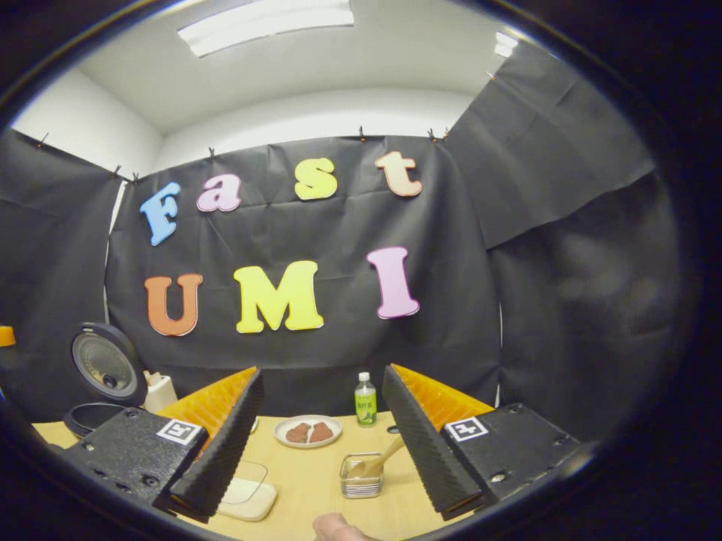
the green bottle at (366, 400) distance to camera	61.4 cm
the green bottle at (366, 400) distance from pixel (134, 309)	107.2 cm
pixel (302, 252) camera range	96.9 cm
lens-to-pixel (486, 294) distance	90.5 cm
camera depth of pixel (474, 155)	88.6 cm
camera depth of pixel (326, 207)	100.8 cm
pixel (134, 309) z distance from camera	72.7 cm
